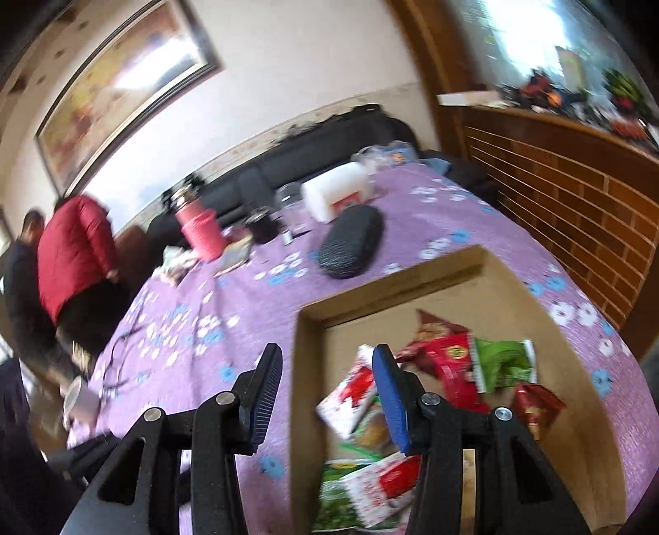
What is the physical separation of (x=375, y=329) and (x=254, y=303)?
0.628ft

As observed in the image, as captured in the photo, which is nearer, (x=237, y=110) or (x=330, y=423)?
(x=330, y=423)

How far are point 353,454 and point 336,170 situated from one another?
0.43 meters

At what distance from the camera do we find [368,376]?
0.627 feet

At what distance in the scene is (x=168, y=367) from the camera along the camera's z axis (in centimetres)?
32.3

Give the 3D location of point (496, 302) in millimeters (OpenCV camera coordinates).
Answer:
(168, 18, 207)

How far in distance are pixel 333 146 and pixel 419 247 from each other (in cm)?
122.1

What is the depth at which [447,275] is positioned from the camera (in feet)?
0.78

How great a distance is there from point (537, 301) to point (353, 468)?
0.612 feet

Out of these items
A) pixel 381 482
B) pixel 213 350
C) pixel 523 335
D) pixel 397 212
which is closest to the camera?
pixel 381 482

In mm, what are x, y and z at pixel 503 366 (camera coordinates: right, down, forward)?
(127, 58, 141)

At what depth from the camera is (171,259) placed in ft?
2.08

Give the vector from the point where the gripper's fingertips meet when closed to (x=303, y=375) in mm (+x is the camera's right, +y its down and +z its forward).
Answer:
(-20, 43, 81)

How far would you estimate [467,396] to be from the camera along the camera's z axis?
140 mm

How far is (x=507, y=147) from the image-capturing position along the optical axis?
0.66 m

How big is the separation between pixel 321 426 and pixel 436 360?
10.8cm

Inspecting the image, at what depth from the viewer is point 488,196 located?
2.917 ft

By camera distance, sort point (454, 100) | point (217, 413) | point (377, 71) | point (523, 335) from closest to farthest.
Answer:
point (217, 413), point (523, 335), point (454, 100), point (377, 71)

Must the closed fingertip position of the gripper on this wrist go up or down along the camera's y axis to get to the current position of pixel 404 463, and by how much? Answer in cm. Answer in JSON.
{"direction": "down", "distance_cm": 7.1}

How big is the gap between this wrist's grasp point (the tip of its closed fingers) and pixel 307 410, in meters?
0.09

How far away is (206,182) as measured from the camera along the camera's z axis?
4.942 feet

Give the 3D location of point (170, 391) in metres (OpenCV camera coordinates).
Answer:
(-0.216, 0.150, 0.282)

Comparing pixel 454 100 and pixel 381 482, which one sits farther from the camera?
pixel 454 100

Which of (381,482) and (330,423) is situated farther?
(330,423)

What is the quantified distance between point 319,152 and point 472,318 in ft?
4.43

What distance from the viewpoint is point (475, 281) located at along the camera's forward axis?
0.24 m

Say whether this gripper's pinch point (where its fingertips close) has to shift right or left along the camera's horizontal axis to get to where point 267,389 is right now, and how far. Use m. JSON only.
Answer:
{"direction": "left", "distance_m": 0.024}
